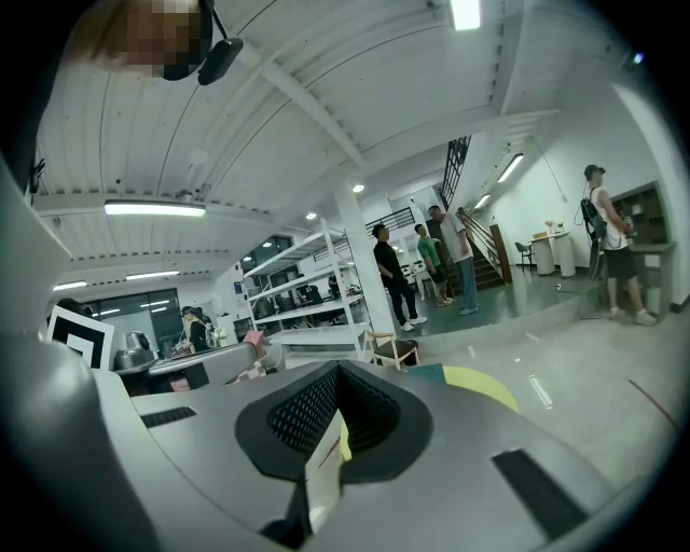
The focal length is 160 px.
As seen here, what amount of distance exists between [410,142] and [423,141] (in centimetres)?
16.2

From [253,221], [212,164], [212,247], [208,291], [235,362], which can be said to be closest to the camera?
[235,362]

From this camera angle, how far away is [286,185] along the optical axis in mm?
2175

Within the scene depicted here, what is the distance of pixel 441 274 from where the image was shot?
2634 mm

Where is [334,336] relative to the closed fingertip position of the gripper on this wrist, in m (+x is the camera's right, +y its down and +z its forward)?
(-0.064, 0.672, 1.921)

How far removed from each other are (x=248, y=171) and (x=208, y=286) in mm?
4447

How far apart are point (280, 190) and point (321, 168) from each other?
70.6cm

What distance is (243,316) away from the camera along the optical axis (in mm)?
5169

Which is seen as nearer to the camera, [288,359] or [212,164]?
[212,164]

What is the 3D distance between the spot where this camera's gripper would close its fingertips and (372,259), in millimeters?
2055

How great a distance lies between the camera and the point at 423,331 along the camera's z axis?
6.627 feet

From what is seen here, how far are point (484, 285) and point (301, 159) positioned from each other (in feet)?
13.40

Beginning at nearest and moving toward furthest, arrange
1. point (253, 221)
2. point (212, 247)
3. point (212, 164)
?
point (212, 164)
point (253, 221)
point (212, 247)

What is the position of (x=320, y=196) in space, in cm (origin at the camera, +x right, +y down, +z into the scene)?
(-29.5, -126.5, 229.0)

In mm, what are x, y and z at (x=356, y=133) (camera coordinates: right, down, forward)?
(187, -1718, 1513)

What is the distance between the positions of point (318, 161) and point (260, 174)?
2.540 feet

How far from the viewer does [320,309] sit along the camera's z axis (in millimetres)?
1901

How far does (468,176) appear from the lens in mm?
2818

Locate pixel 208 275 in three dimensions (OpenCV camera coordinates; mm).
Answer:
(-4291, -167, 4475)

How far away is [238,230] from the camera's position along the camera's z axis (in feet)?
9.60

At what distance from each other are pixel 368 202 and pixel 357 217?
5.98 meters

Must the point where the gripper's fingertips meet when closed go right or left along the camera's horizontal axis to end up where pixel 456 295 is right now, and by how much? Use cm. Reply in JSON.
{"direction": "right", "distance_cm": 248.0}

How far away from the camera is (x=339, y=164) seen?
79.70 inches

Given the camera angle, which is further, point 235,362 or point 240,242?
point 240,242

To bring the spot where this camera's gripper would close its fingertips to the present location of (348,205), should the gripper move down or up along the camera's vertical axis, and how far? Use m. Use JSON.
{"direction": "up", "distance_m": 1.075}

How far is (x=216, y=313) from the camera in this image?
4.41 m
